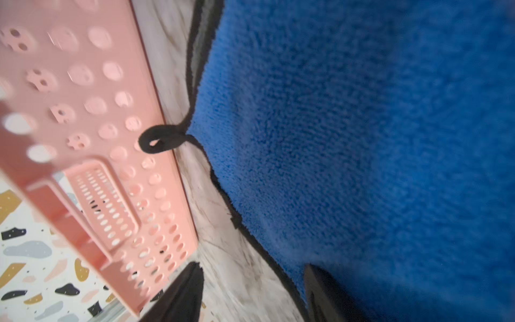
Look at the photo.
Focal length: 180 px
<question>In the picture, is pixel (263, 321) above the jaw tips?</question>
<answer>No</answer>
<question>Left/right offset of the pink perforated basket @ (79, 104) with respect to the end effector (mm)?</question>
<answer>Left by 92 millimetres</answer>
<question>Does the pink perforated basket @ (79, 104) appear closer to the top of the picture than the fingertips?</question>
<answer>Yes</answer>
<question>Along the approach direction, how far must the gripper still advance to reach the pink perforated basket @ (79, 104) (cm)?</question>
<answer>3.6 centimetres</answer>
